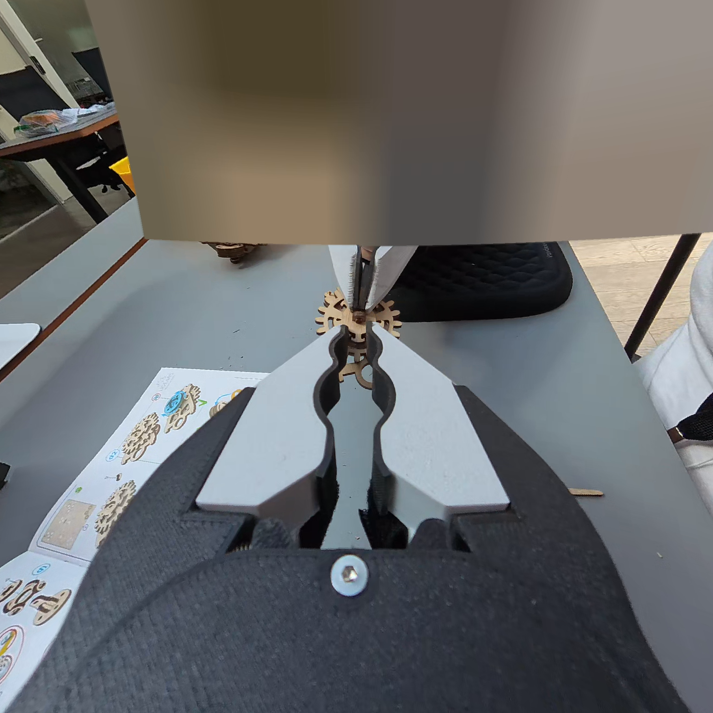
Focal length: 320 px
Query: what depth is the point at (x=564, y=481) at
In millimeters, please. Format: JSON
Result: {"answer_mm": 178}
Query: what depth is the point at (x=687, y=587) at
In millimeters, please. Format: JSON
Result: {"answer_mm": 141}
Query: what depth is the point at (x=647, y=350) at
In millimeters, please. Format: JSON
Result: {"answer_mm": 1042}
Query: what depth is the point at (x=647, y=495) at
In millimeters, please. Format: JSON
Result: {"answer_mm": 166}
